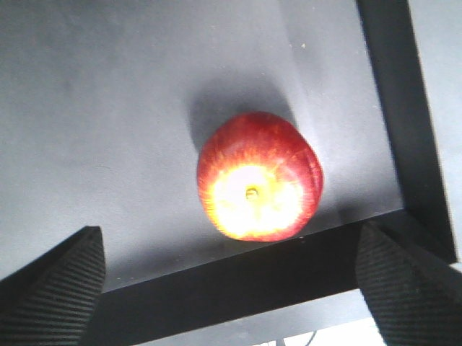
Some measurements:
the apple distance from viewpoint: 181 mm.
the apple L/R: Right.
